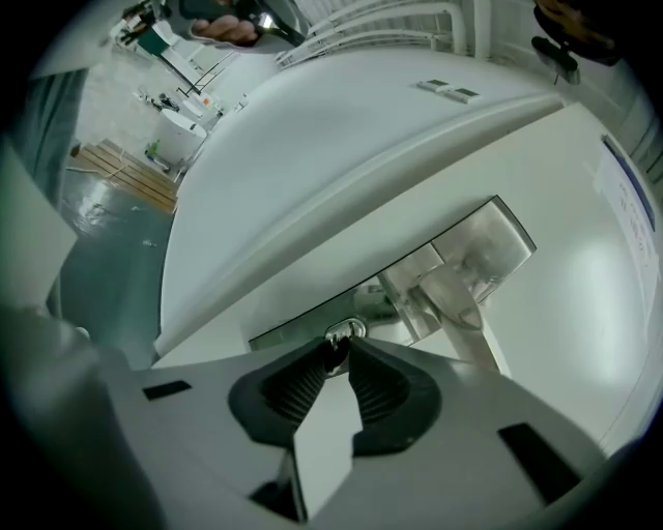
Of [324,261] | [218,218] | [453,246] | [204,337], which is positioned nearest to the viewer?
[453,246]

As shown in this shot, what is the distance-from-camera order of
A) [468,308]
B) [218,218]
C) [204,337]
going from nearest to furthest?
[468,308], [204,337], [218,218]

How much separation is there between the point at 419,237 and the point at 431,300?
85mm

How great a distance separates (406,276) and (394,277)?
1.1cm

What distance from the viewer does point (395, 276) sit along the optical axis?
0.454 feet

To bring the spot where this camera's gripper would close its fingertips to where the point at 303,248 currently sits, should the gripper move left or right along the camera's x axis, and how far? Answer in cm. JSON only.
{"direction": "left", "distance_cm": 3.8}

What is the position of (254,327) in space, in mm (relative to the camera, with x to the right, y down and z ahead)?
(-107, 89, 190)

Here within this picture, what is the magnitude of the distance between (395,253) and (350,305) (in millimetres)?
68

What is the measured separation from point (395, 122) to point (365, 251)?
313mm

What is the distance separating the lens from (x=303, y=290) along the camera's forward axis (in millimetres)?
176

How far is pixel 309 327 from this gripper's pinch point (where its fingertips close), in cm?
5.5

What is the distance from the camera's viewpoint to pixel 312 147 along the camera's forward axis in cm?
28.4

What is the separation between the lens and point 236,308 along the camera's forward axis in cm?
21.0

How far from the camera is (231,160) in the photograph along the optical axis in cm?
26.9

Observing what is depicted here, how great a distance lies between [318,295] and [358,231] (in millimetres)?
83

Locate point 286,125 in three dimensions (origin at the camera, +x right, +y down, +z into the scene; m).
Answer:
(-0.094, -0.274, 0.250)

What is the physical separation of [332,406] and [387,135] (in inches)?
17.13

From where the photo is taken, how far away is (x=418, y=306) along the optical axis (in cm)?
12.6

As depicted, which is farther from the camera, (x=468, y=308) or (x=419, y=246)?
(x=419, y=246)

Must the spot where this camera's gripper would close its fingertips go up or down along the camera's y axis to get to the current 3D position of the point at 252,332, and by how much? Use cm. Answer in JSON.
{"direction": "down", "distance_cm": 4.5}

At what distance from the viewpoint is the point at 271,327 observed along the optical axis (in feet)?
0.590

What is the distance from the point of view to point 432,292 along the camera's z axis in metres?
0.080

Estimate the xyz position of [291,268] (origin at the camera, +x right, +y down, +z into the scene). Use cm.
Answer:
(-5.1, 0.8, 18.8)

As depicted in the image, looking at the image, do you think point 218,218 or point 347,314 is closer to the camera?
point 347,314

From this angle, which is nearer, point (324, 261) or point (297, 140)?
point (324, 261)

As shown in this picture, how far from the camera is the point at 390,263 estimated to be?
0.486 ft

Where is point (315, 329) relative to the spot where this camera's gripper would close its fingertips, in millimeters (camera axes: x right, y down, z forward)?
(-11, 17, 46)
